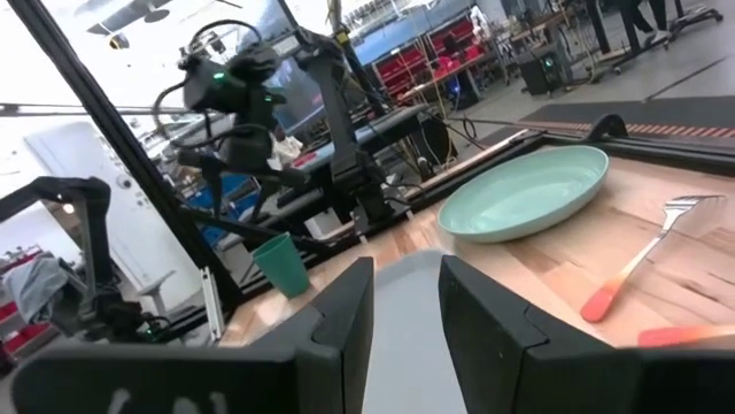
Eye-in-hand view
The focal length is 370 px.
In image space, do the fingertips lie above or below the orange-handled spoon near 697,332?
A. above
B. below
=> A.
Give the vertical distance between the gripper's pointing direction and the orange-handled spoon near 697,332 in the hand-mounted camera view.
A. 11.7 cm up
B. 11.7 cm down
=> B.
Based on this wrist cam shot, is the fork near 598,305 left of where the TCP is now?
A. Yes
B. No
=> B.
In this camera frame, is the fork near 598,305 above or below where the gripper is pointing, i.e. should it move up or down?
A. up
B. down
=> B.
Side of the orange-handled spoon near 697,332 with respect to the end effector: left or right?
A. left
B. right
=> B.
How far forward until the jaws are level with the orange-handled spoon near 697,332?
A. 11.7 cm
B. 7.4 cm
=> A.
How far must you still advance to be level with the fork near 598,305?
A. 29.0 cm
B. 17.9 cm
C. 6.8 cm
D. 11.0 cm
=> B.
